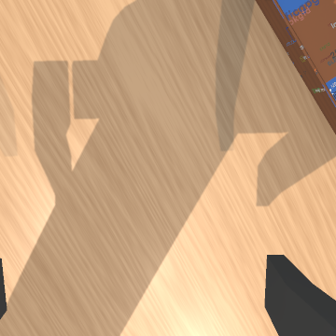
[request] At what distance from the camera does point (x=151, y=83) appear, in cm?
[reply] Depth: 16.6 centimetres.
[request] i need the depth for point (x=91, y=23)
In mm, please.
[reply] Close to 162 millimetres.
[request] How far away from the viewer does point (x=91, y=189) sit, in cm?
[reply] 17.3 centimetres.
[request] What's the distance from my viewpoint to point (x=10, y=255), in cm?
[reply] Approximately 17.7 centimetres.
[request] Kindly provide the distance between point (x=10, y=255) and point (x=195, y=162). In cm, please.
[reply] Straight line: 10.1 centimetres.
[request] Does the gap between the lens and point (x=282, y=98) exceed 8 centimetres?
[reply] Yes.
